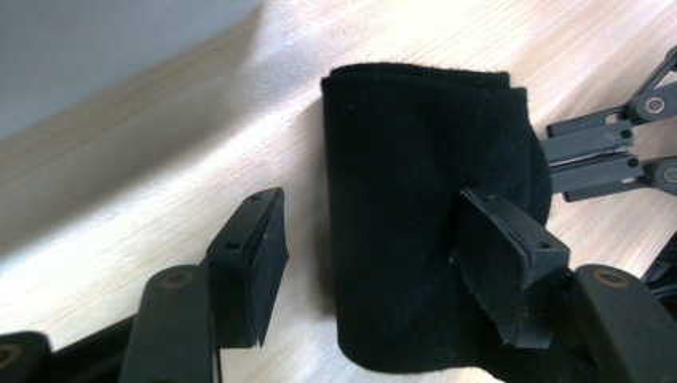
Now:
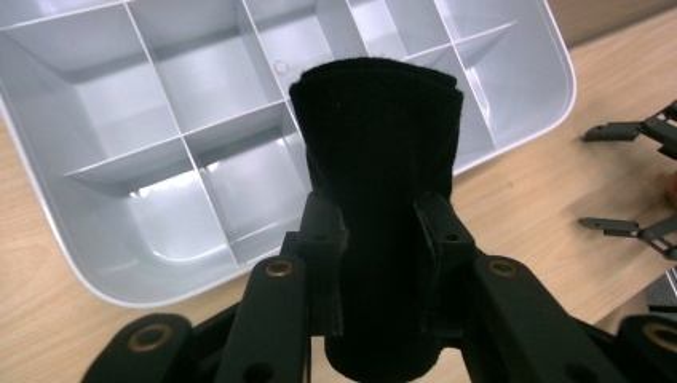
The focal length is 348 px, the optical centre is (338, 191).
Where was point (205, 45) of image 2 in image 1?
out of view
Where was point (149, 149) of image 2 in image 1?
out of view
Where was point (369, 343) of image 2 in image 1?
moved
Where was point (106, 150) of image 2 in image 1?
out of view
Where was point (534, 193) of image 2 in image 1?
hidden
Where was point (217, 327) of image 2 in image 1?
on the gripper
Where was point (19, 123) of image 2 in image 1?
out of view
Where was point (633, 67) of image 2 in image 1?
out of view
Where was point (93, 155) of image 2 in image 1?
out of view
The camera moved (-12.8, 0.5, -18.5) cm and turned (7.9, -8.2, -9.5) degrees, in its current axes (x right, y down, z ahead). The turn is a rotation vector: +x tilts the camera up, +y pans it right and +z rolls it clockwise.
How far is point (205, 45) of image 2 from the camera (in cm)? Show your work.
Match in image 1: out of view, so can't triangulate
Estimated depth ~ 24.6 cm
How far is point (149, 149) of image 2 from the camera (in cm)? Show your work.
Match in image 1: out of view, so can't triangulate
Estimated depth ~ 18.5 cm
